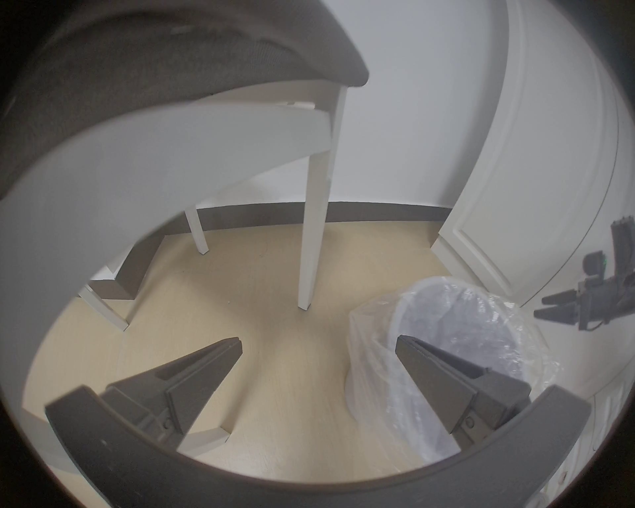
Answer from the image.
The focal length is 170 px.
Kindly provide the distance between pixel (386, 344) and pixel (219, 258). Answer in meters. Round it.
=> Best guess: 0.51 m.
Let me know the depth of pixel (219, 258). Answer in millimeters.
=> Around 488 mm.
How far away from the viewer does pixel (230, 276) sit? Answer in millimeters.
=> Maybe 447 mm.
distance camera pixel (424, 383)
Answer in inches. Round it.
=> It's about 2 in away.
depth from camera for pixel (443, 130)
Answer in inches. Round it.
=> Roughly 19 in.
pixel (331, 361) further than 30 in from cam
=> no
